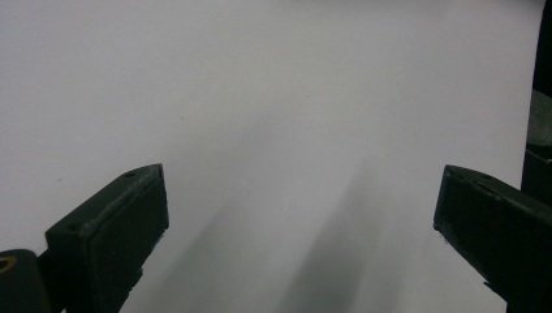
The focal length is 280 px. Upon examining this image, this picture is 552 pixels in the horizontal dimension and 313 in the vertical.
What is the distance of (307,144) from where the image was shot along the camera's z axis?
0.506ft

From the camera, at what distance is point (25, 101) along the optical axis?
5.44 inches

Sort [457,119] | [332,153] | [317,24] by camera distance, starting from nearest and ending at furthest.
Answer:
[332,153] < [457,119] < [317,24]

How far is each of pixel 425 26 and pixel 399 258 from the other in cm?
21.2

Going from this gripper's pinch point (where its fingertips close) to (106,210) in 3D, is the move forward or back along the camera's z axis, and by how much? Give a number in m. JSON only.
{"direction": "back", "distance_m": 0.053}

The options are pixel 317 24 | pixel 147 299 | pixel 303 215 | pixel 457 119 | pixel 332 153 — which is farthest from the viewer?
pixel 317 24

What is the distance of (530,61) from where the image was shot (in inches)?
9.60

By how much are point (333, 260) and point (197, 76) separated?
0.412 ft

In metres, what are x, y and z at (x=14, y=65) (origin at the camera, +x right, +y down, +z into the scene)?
(-0.138, -0.048, 0.149)

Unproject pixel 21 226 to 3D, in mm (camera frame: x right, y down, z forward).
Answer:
(-98, 27, 108)

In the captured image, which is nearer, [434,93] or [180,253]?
[180,253]

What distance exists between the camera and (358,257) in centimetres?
12.5

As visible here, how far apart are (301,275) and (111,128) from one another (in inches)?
4.46

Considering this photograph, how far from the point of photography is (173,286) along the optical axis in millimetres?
107

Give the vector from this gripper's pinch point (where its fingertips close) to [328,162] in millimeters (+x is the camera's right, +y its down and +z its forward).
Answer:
(18, -4, 37)

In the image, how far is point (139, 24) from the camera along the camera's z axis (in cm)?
18.4

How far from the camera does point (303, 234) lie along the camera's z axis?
0.416 ft

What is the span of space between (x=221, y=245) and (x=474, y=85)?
0.216 metres

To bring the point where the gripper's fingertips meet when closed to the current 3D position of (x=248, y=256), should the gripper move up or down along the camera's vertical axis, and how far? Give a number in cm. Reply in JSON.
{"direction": "down", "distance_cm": 3.4}

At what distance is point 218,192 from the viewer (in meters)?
0.130

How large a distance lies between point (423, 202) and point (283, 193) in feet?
0.245

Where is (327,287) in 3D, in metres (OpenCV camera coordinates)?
(0.021, 0.054, 0.116)

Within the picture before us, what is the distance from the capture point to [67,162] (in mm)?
125

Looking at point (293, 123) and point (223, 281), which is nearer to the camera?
point (223, 281)

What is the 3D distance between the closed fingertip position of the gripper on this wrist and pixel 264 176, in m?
0.030

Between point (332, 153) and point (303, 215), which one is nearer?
point (303, 215)

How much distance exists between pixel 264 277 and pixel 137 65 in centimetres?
13.6
